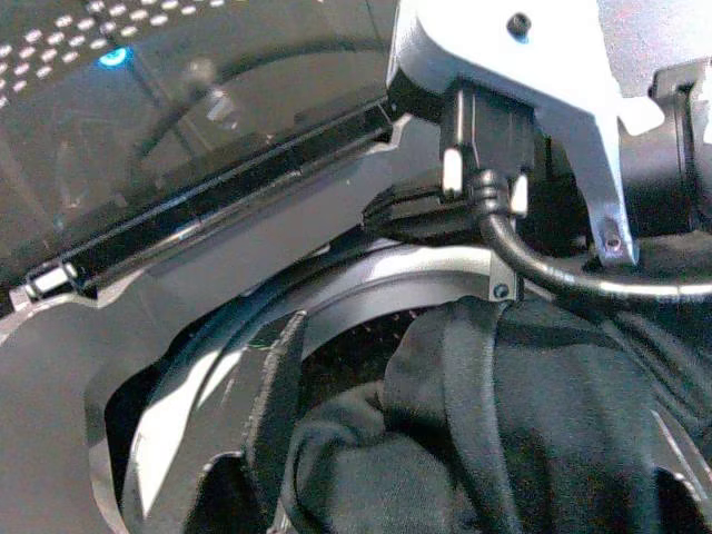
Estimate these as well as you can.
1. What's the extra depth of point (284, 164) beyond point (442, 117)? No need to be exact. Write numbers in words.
twelve inches
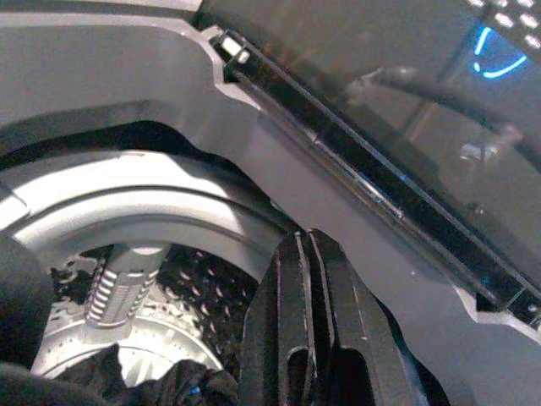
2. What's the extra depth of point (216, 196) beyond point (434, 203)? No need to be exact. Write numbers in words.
four inches
